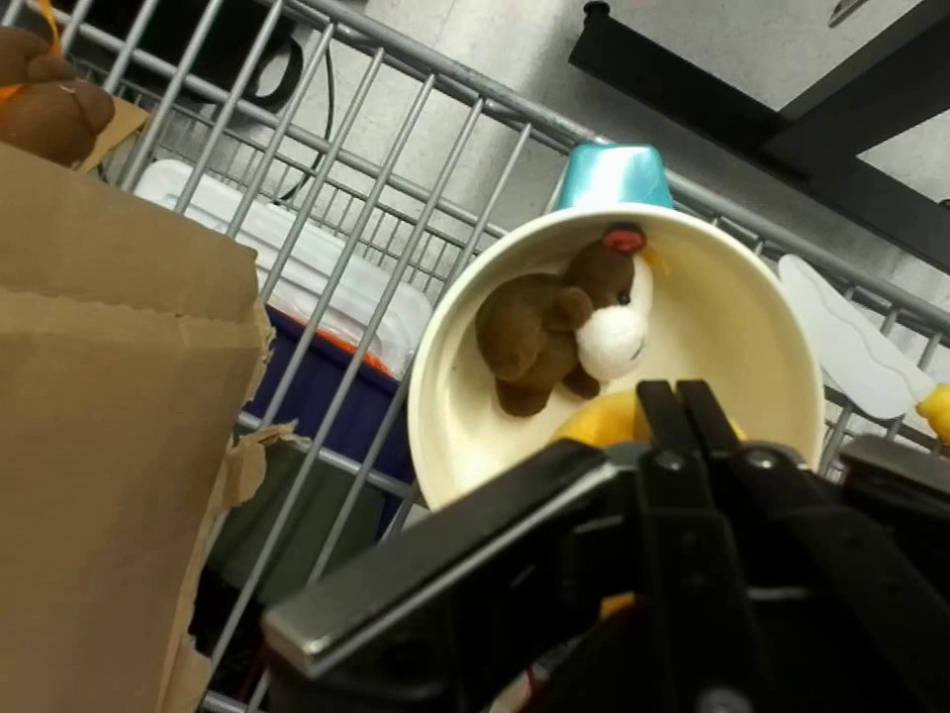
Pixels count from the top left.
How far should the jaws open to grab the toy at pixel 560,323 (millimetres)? 39
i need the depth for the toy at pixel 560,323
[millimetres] 227
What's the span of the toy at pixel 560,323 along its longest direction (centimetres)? 6.0
